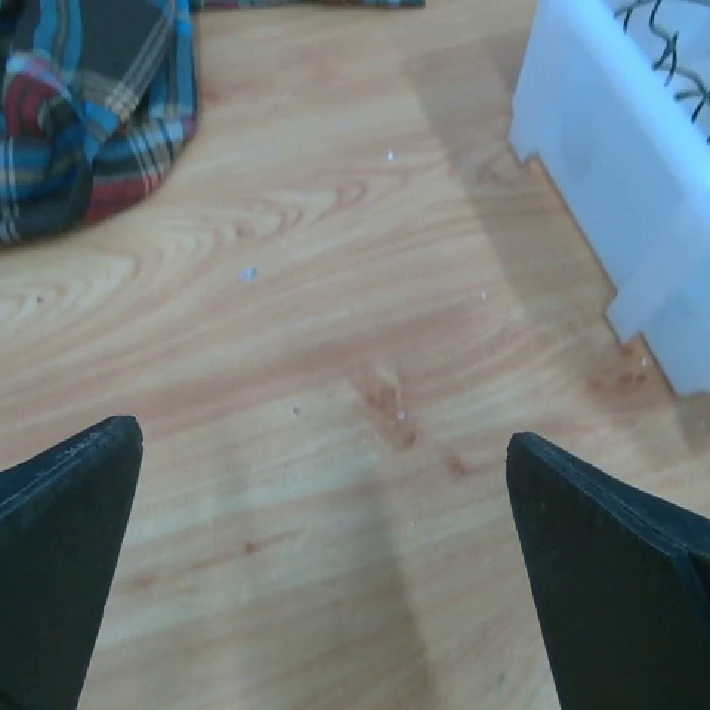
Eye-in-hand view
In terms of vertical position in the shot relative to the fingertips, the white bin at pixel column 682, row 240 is further up.
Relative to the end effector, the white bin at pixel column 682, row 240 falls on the right.
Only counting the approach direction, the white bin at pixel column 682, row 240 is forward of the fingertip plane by 6.4 centimetres.
